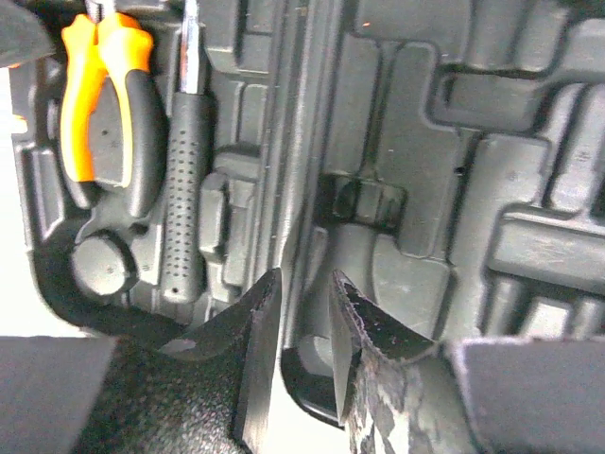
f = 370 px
Q1. Which side of the image, right or left, is farther from the handle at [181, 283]?
A1. right

Q2. Which gripper side, right or left, should face the handle for a sideways push, as the camera sees it?
A2. left

